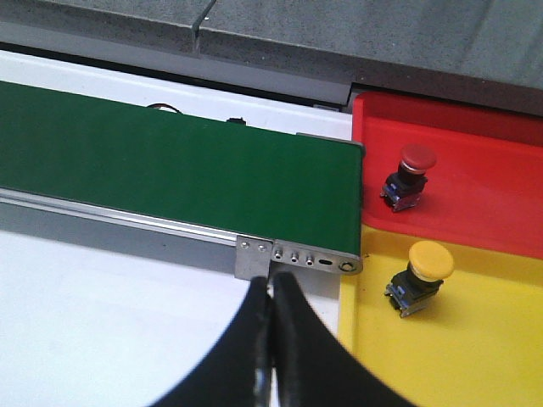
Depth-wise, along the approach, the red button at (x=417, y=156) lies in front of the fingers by 33.4 centimetres.
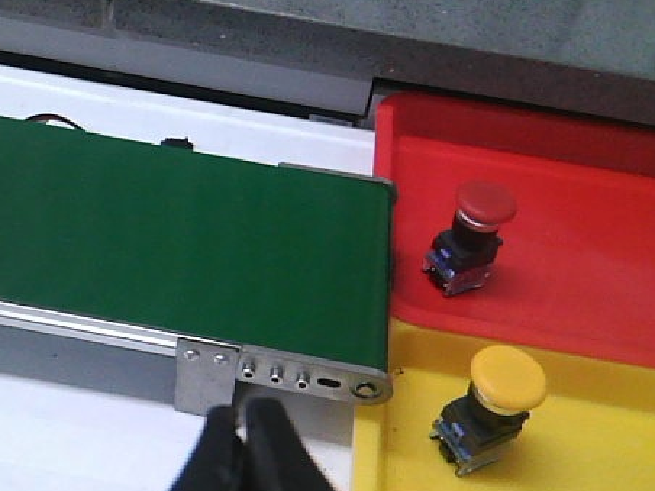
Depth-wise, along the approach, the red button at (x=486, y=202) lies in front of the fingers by 33.6 centimetres.
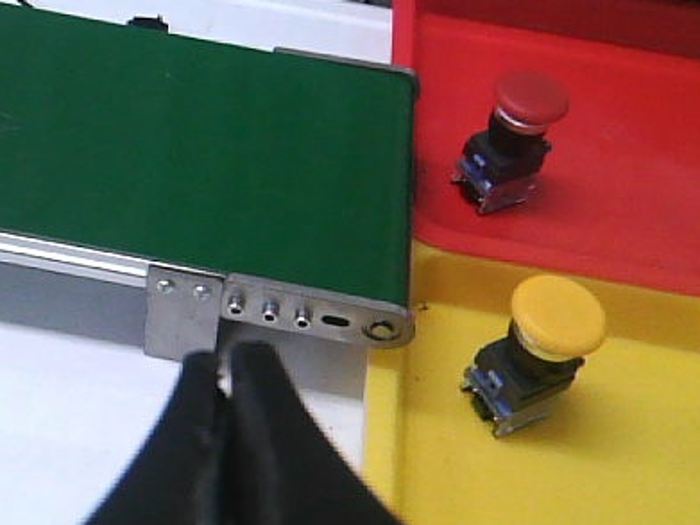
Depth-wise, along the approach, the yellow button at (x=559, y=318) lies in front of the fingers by 21.6 centimetres.
